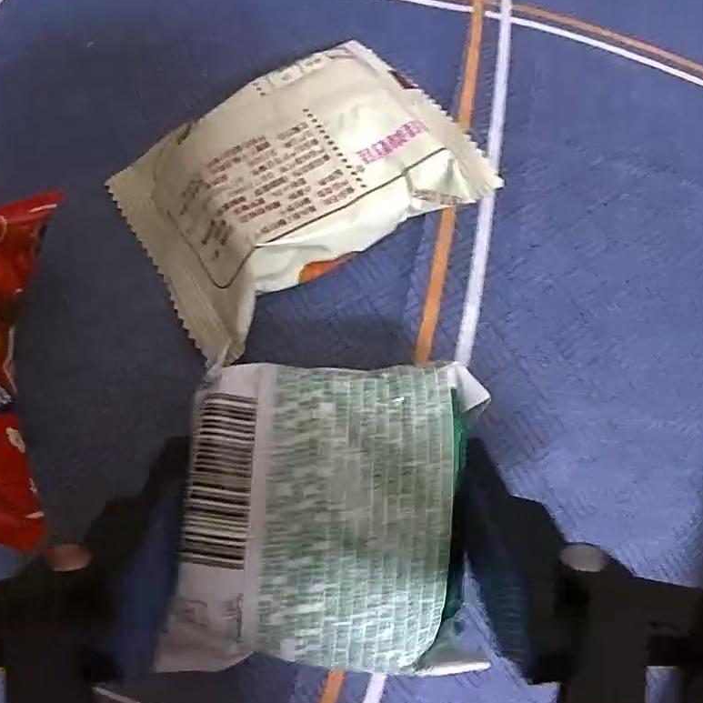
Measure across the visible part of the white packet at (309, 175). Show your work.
Actual size ≈ 8.4 cm
Edge pixels: (160, 273), (429, 98)
Apparent size = √((429 - 160)² + (273 - 98)²) = 321 px
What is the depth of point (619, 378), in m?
0.127
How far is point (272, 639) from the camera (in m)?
0.090
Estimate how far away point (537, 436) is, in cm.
12.4
